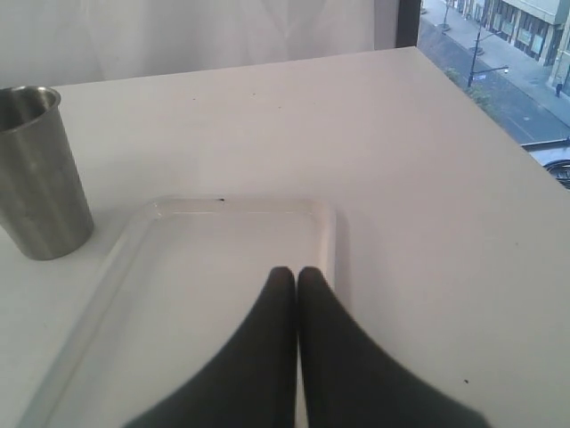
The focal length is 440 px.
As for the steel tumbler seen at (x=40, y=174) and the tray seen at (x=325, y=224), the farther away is the tray.
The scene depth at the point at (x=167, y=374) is two hundred eighty-four millimetres.
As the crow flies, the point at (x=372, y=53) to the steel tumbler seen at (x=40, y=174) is six hundred millimetres.
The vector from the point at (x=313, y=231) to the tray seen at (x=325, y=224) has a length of fourteen millimetres.
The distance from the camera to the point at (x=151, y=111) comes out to six hundred twenty-four millimetres.
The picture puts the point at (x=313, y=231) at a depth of three hundred ninety millimetres.
